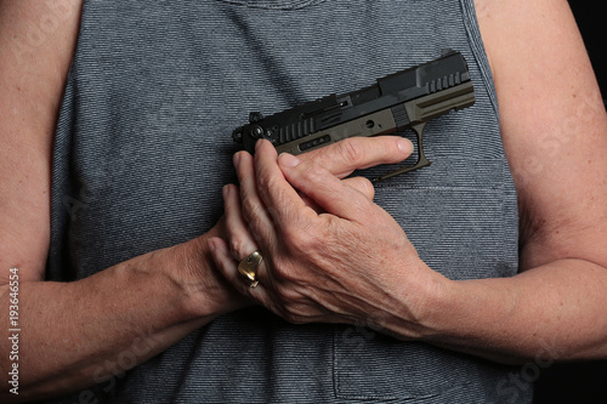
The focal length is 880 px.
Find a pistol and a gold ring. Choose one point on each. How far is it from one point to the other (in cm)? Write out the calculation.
Pistol: pixel (368, 111), depth ≈ 61.6 cm
Gold ring: pixel (250, 268), depth ≈ 57.6 cm
Difference across the image ≈ 13.3 cm
Depth difference = 61.6 − 57.6 = 4.0 cm
Total distance = √(difference across the image² + depth difference²) = √(13.3² + 4.0²) = 13.9 cm
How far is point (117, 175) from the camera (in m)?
0.633
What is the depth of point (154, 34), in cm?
64.4
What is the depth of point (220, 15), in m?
0.647
